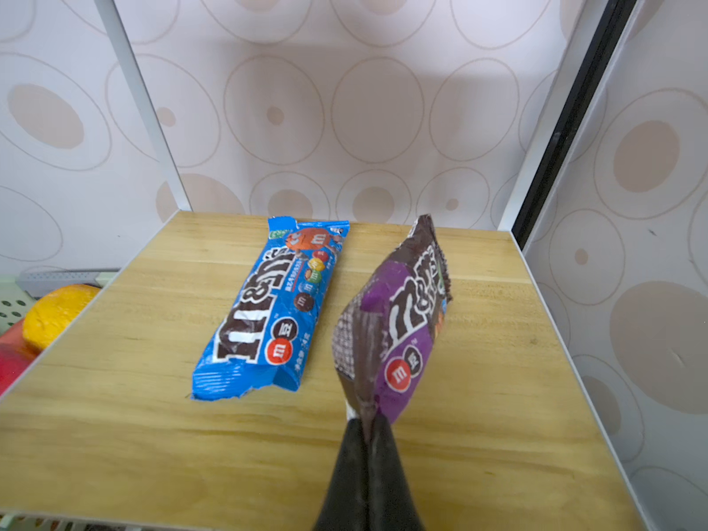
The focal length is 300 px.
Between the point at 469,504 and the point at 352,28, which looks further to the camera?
the point at 352,28

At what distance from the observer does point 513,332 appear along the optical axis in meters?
0.174

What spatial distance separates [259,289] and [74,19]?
29.8 cm

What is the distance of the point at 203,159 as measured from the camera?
0.351 metres

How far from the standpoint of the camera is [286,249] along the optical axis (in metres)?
0.202

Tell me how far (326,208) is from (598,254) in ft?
1.059

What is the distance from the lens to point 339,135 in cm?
34.3

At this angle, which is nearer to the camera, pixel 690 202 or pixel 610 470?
pixel 610 470

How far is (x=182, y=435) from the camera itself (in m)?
0.139

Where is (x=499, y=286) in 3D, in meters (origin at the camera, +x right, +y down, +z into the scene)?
(0.101, 0.014, 0.201)

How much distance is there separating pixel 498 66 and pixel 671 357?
0.306 meters

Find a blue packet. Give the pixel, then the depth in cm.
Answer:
(272, 308), 16.0 cm

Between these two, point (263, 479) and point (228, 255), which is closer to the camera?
point (263, 479)

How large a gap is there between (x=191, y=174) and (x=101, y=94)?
0.322ft

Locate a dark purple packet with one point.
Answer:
(399, 312)

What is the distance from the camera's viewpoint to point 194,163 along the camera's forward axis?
1.161ft

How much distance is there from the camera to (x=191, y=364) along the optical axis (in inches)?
6.45

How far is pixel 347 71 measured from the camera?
0.302m

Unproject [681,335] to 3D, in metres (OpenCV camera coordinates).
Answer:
(0.277, 0.055, 0.237)
